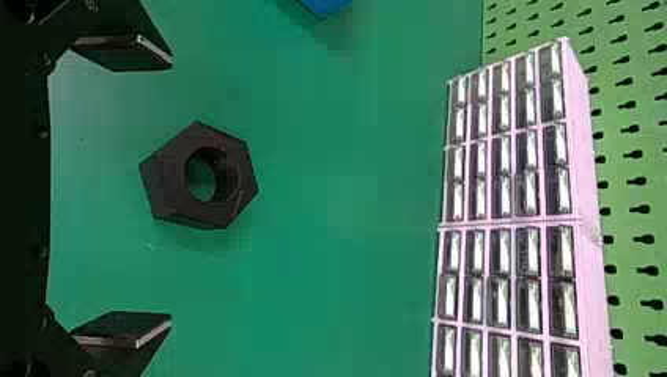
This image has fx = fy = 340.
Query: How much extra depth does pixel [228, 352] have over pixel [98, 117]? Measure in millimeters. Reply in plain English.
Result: I'd say 56 mm.
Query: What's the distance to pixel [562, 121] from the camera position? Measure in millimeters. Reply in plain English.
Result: 538 mm from the camera.
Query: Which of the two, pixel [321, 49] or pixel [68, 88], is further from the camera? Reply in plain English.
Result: Pixel [321, 49] lies farther out.
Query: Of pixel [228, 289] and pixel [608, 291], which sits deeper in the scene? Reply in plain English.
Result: Pixel [608, 291] is further away.
